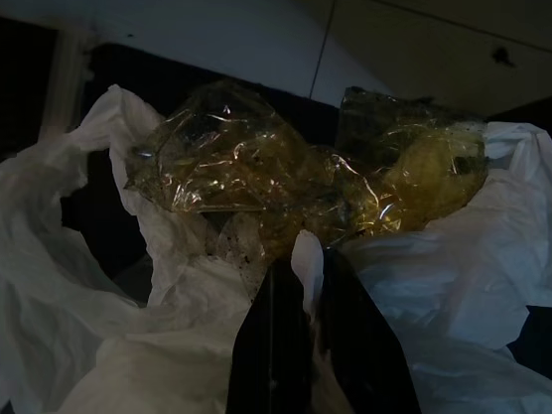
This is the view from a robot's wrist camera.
Q: What's nearer the camera in this picture, the spot at (x=82, y=59) or the spot at (x=408, y=282)?
A: Of the two, the spot at (x=82, y=59) and the spot at (x=408, y=282), the one nearest the camera is the spot at (x=408, y=282).
Q: What's nearer the camera in this picture, the spot at (x=503, y=59) or the spot at (x=542, y=298)?
A: Of the two, the spot at (x=503, y=59) and the spot at (x=542, y=298), the one nearest the camera is the spot at (x=542, y=298).
Q: What's nearer the camera in this picture, the spot at (x=368, y=134) or the spot at (x=505, y=341)?
A: Of the two, the spot at (x=368, y=134) and the spot at (x=505, y=341), the one nearest the camera is the spot at (x=505, y=341).
Q: how far away is the spot at (x=251, y=220) from the camera in this shot
A: The camera is separated from the spot at (x=251, y=220) by 0.117 meters.
Q: The spot at (x=82, y=59) to the spot at (x=503, y=59), how far?
A: The spot at (x=503, y=59) lies at a distance from the spot at (x=82, y=59) of about 0.722 meters.
